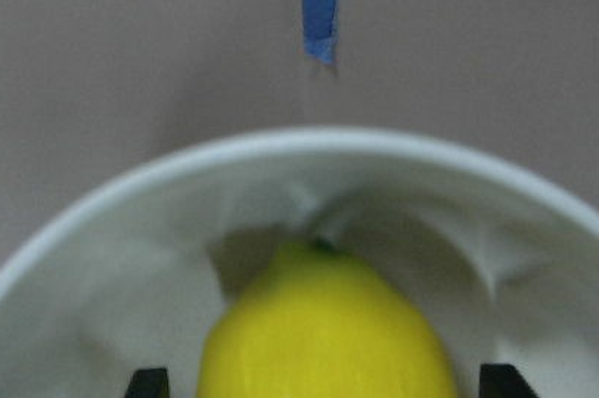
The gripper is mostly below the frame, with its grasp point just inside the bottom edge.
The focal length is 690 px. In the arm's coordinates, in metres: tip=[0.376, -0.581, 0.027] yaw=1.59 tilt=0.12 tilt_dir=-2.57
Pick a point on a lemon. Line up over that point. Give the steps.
Lemon: at (320, 372)
Where the gripper would land: (322, 395)
Error right in the picture ≈ 0.000 m
Error up in the picture ≈ 0.015 m
Picture right, in the arm's axes = (cos(yaw), sin(yaw)) = (cos(1.59), sin(1.59)) = (-0.019, 1.000)
Picture up, in the arm's axes = (-sin(yaw), cos(yaw)) = (-1.000, -0.019)
Move = error right * picture right + error up * picture up = 0.000 * (-0.019, 1.000) + 0.015 * (-1.000, -0.019) = (-0.015, 0.000) m
Goal = tip + move = (0.376, -0.581) + (-0.015, 0.000) = (0.361, -0.581) m
Distance to move = sqrt((-0.015)^2 + 0.000^2) = 0.015 m
Lined up to begin with (within 0.02 m)? 0.015 < 0.02, so yes
